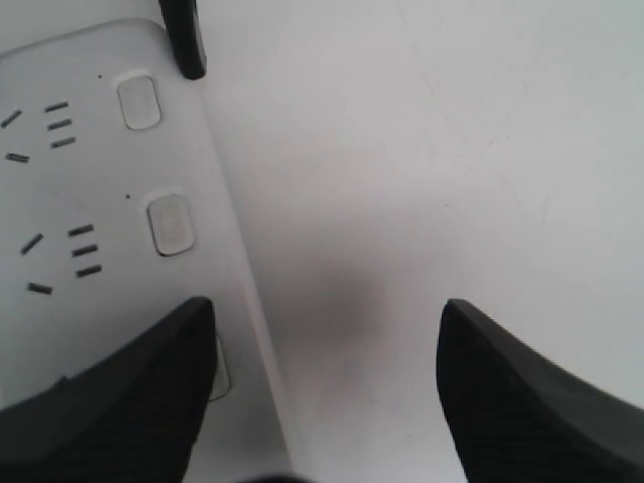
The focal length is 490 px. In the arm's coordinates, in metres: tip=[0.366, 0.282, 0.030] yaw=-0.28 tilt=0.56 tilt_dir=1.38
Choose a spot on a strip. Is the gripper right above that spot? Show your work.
Strip: at (38, 236)
Going straight down, the gripper lands at: (330, 349)
Error right in the image ≈ -0.084 m
Error up in the image ≈ 0.032 m
Image right, in the arm's axes = (cos(yaw), sin(yaw)) = (cos(-0.28), sin(-0.28)) = (0.961, -0.276)
Image up, in the arm's axes = (-sin(yaw), cos(yaw)) = (0.276, 0.961)
Move = error right * image right + error up * image up = -0.084 * (0.961, -0.276) + 0.032 * (0.276, 0.961) = (-0.072, 0.054) m
New position = tip + move = (0.366, 0.282) + (-0.072, 0.054) = (0.294, 0.336) m
Distance to move = sqrt((-0.072)^2 + 0.054^2) = 0.090 m
Lined up (within 0.02 m)? 0.090 >= 0.02, so no
